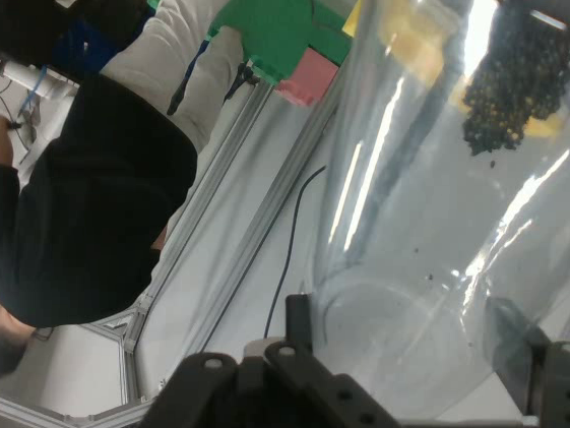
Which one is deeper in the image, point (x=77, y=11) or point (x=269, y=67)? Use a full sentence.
Given point (x=269, y=67) and point (x=77, y=11), the farther one from the lens is point (x=269, y=67).
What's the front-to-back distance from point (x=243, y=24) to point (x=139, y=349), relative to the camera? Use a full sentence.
Along the optical axis, point (x=139, y=349) is offset behind point (x=243, y=24) by 1.36 m.
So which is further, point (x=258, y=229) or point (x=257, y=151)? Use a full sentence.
Between point (x=258, y=229) and point (x=257, y=151), the object deeper in the scene is point (x=257, y=151).
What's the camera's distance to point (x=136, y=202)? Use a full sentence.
The estimated depth of point (x=136, y=202) from the camera is 1.54 m.
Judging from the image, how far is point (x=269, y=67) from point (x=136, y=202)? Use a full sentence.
The Euclidean distance from point (x=269, y=67) to point (x=136, y=202) measures 1.05 m.
